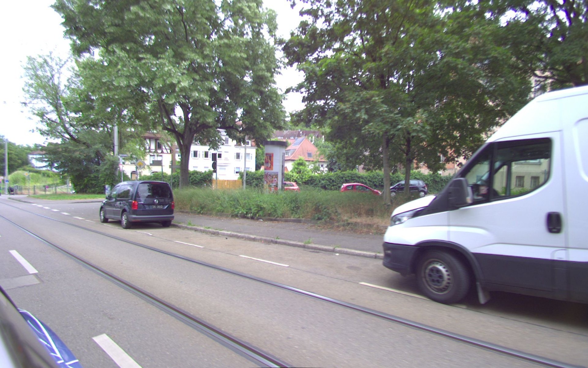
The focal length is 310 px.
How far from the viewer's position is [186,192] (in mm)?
16523

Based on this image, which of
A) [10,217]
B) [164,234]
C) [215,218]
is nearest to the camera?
[164,234]

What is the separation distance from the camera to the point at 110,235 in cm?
956

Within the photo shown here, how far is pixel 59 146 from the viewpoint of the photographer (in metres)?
32.8

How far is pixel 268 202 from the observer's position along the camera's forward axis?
12297mm

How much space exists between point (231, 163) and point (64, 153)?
111 feet

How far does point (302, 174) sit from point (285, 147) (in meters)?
13.1

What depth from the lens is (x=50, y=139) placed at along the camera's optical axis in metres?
32.5

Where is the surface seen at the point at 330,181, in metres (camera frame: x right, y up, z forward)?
(4.28, 0.19, 31.84)

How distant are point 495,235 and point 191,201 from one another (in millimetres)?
14951

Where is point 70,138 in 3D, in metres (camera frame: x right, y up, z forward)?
(-25.82, 5.13, 36.10)

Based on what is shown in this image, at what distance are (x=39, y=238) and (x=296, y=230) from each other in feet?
25.8

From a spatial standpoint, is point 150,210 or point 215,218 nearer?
point 150,210

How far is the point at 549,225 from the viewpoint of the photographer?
323 cm

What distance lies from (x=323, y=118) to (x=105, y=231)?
8363mm

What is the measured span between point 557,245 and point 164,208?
1149 cm

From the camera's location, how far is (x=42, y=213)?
17.9 meters

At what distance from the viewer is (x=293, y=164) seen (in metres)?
34.1

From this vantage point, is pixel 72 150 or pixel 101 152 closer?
pixel 72 150

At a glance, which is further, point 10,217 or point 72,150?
point 72,150

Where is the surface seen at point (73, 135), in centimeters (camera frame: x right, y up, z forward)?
(-2612, 555, 3702)

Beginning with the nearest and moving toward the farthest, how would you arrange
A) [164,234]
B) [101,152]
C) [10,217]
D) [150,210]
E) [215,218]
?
1. [164,234]
2. [150,210]
3. [215,218]
4. [10,217]
5. [101,152]

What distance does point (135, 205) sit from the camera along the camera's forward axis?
36.1ft
